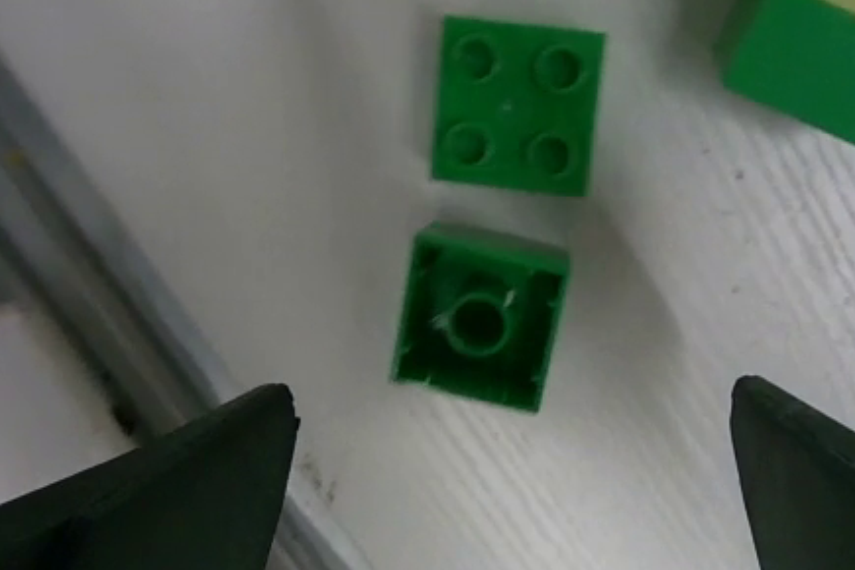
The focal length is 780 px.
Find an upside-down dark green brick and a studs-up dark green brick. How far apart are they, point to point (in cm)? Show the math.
Upside-down dark green brick: at (480, 317), depth ≈ 16.2 cm
Studs-up dark green brick: at (517, 105), depth ≈ 14.7 cm
Offset in the image plane ≈ 4.1 cm
Depth offset = 16.2 - 14.7 = 1.5 cm
Distance = √(offset in the image plane² + depth offset²) = √(4.1² + 1.5²) = 4.4 cm
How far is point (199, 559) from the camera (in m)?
0.107
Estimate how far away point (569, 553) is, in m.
0.194
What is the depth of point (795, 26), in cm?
12.8
